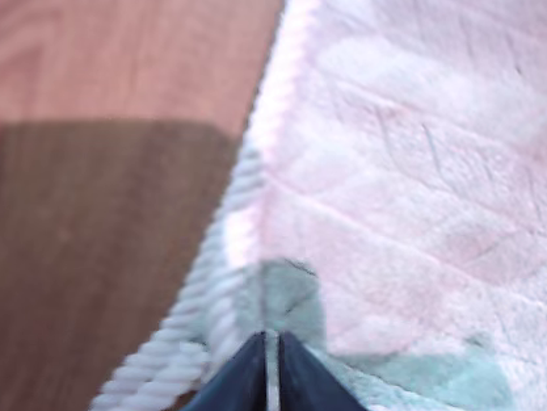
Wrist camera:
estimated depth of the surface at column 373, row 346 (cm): 19.3
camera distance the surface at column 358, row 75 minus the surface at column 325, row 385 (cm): 10.6
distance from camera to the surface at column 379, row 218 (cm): 20.1
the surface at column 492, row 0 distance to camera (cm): 22.0
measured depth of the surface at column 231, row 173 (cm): 20.9
